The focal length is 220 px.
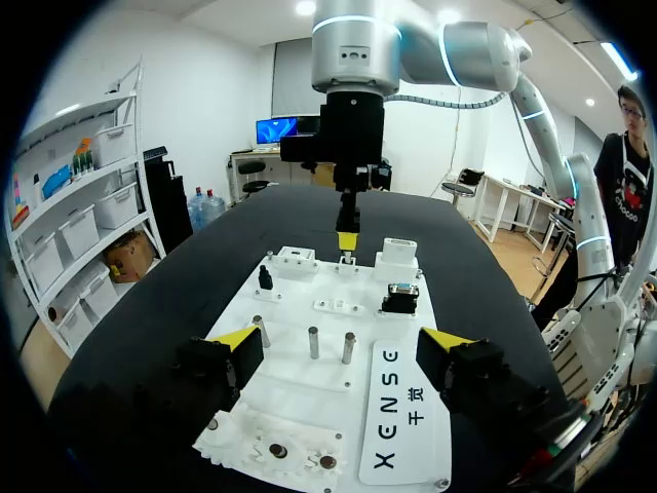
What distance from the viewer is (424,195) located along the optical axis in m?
2.824

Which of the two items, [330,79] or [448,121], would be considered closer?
[330,79]

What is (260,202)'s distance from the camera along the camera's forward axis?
607 mm

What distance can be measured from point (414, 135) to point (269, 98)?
7.499 feet

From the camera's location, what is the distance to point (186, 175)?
5.726ft

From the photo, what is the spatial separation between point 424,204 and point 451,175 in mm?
2479

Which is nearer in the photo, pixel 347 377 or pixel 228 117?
pixel 347 377

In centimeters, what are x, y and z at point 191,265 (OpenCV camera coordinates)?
(-25.8, 2.6, 31.6)

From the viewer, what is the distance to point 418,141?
2.515 meters

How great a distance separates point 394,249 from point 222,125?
2.789 m

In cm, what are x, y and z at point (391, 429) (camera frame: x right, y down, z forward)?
(4.1, 14.0, 12.2)

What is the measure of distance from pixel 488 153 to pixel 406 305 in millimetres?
2898

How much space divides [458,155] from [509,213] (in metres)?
1.198

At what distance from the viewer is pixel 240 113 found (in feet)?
7.532

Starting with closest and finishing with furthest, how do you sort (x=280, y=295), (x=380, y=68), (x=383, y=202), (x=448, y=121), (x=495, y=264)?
1. (x=380, y=68)
2. (x=280, y=295)
3. (x=495, y=264)
4. (x=383, y=202)
5. (x=448, y=121)

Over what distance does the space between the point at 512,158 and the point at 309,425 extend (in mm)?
3235

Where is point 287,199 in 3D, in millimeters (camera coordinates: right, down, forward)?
(-154, -156, 635)

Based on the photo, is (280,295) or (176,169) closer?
(280,295)

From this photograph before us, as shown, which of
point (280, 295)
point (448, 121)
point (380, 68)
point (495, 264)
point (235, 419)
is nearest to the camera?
point (235, 419)

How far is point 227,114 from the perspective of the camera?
6.783 ft

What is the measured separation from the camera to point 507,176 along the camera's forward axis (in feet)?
6.787

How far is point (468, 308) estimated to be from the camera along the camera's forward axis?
0.259 metres

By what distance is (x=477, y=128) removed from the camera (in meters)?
2.089
